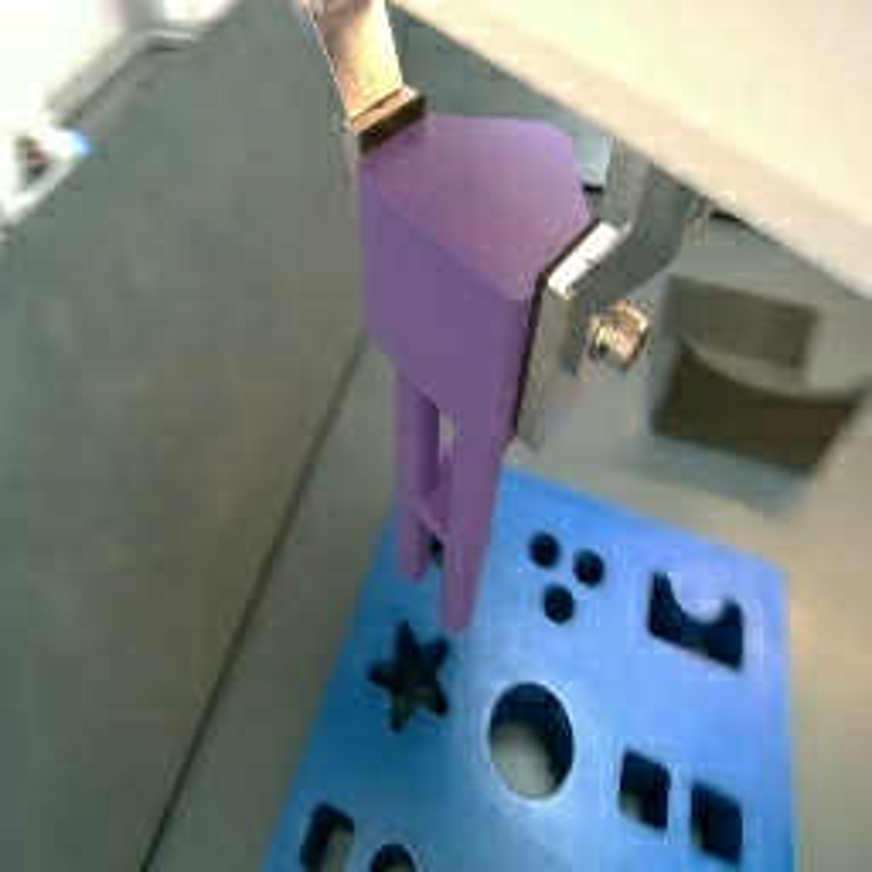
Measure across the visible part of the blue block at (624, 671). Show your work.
Real span: about 23.7 cm
Endpoints: (335, 671), (785, 671)
Span in pixels = 785 - 335 = 450 px
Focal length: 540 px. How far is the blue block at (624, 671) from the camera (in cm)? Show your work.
Distance from the camera = focal length * real span / span in pixels = 540 * 23.7 / 450 = 28.4 cm
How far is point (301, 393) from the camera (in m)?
0.406
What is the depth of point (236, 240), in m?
0.370
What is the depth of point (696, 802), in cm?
26.3
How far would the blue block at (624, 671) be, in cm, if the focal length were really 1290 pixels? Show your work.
Distance from the camera = focal length * real span / span in pixels = 1290 * 23.7 / 450 = 67.9 cm
